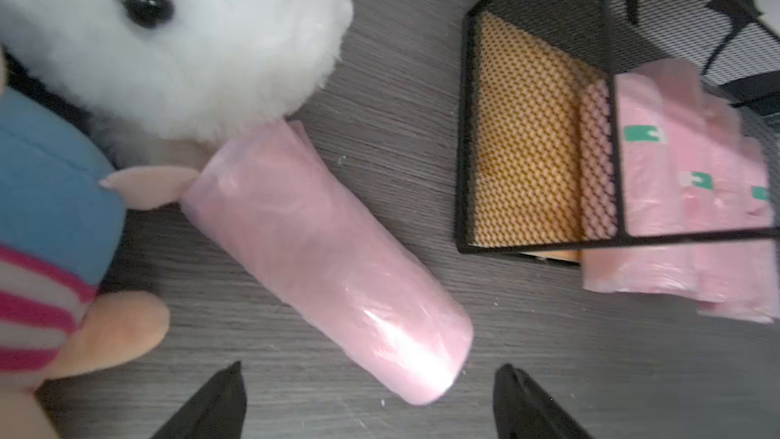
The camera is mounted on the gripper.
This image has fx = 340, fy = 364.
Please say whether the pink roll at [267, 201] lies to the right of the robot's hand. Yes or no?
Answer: no
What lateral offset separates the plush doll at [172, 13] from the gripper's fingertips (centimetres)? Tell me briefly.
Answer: Something like 4.9 cm to the left.
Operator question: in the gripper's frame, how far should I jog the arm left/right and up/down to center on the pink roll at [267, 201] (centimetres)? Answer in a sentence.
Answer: You'd move 3.3 cm to the left and 3.3 cm up.
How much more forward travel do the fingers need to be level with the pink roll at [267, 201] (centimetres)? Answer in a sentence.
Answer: That'd be 4.4 cm.
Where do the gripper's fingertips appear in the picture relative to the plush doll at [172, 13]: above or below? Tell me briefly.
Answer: The gripper's fingertips appear below the plush doll at [172, 13] in the picture.
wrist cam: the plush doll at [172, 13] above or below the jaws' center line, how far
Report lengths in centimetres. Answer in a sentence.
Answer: I'd say 8.8 cm up.
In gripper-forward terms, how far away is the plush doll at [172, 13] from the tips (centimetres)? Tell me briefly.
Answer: Approximately 3.6 cm.
